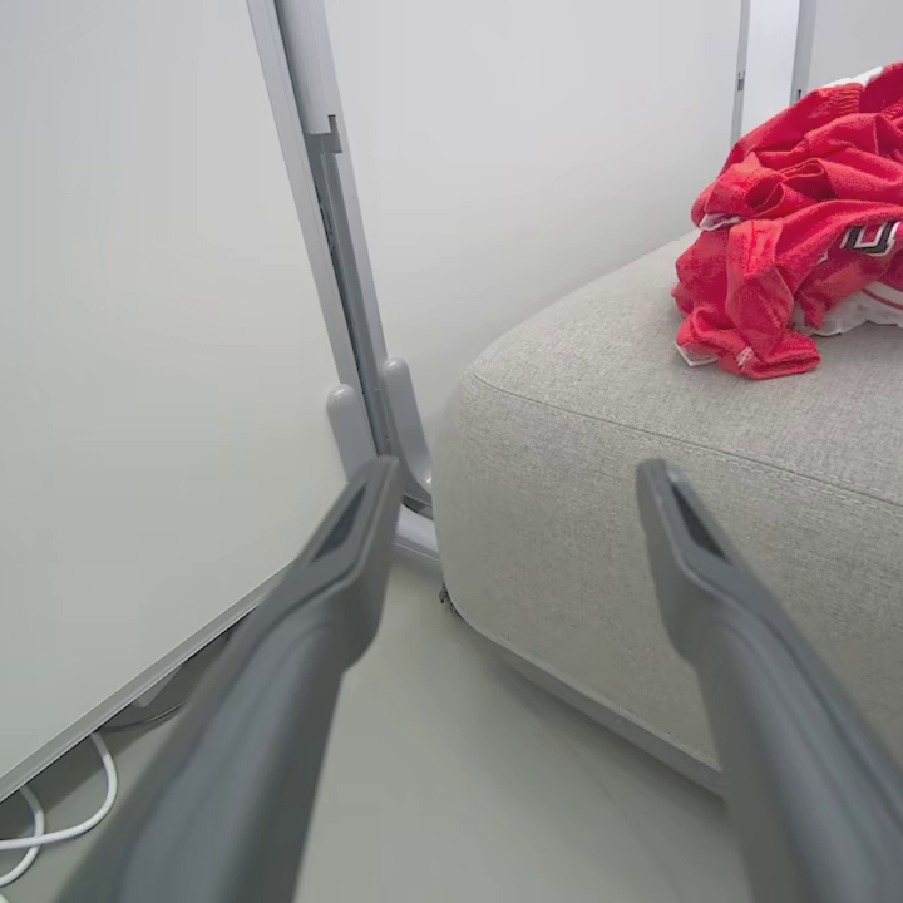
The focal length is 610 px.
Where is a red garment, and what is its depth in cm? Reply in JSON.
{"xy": [837, 246], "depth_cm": 34.0}
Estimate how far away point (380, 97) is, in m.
0.614
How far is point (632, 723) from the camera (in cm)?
45.2
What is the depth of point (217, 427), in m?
0.562
